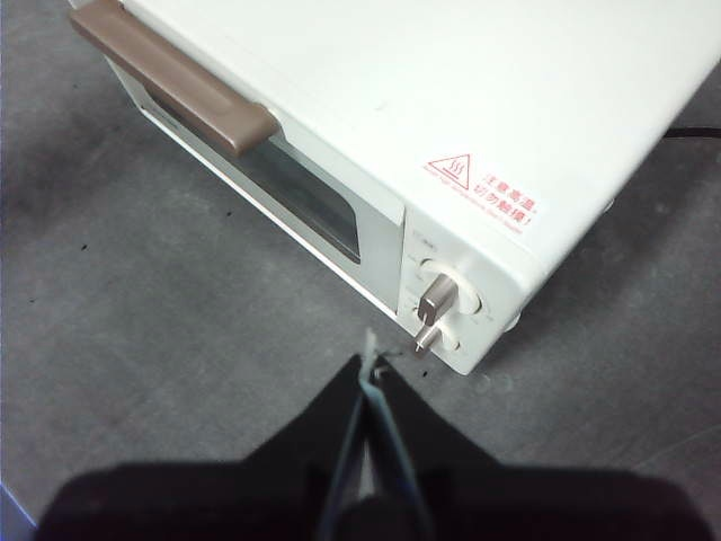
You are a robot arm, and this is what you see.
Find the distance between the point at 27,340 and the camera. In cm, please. around 39.6 cm
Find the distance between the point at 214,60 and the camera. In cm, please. around 25.1 cm
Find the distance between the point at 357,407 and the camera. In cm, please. around 10.3 cm
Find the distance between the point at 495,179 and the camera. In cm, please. around 21.6 cm
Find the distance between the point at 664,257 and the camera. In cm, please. around 42.0 cm
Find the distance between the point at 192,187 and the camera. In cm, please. around 45.1 cm
